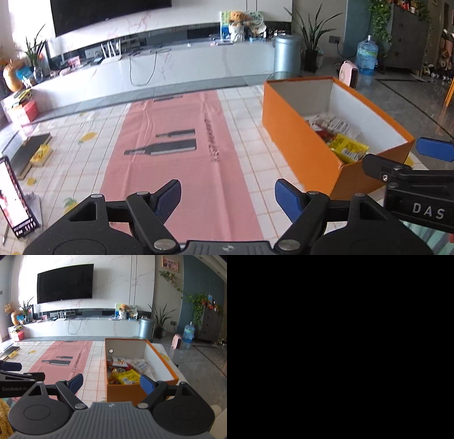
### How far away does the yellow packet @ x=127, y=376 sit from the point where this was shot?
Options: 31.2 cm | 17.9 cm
31.2 cm

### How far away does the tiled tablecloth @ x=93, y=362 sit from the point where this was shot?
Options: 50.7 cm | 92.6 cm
50.7 cm

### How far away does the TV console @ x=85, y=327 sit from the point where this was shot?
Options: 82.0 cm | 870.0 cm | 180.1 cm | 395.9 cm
180.1 cm

